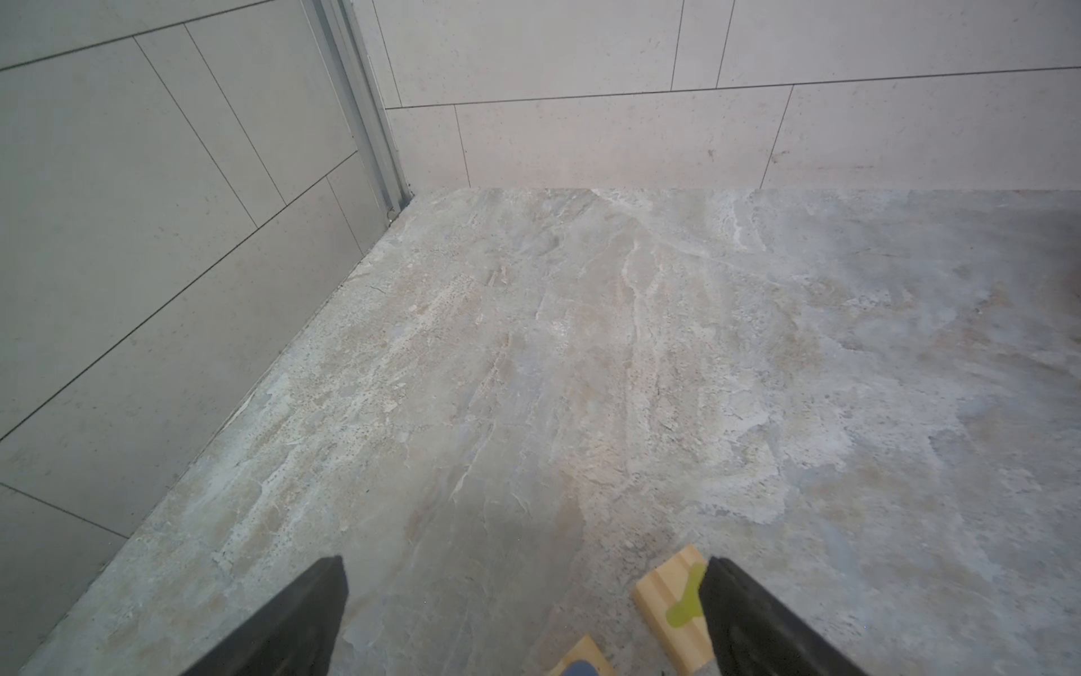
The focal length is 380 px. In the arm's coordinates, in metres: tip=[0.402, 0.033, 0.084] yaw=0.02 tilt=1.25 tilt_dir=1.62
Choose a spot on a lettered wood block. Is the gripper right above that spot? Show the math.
Lettered wood block: pixel (673, 609)
Spot straight below the gripper: (541, 650)
Error right in the image ≈ 0.050 m
Error up in the image ≈ 0.007 m
Image right, in the arm's axes = (cos(yaw), sin(yaw)) = (cos(0.02), sin(0.02)) = (1.000, 0.020)
Image up, in the arm's axes = (-sin(yaw), cos(yaw)) = (-0.020, 1.000)
Move = error right * image right + error up * image up = 0.050 * (1.000, 0.020) + 0.007 * (-0.020, 1.000) = (0.050, 0.008) m
Target = tip + move = (0.402, 0.033) + (0.050, 0.008) = (0.452, 0.041) m
Length of the move = sqrt(0.050^2 + 0.008^2) = 0.051 m
Lined up (within 0.02 m)? 0.051 >= 0.02, so no
